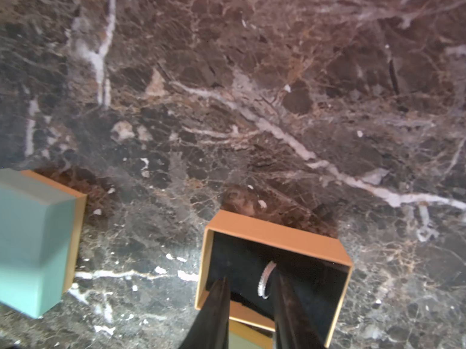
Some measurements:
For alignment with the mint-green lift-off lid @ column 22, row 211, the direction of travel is left.
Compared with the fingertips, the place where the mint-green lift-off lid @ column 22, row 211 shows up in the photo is higher.
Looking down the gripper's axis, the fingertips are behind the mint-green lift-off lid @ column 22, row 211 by 3.4 cm.
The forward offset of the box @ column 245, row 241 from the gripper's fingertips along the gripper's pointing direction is 2.3 cm.
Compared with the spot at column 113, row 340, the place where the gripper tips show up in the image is higher.
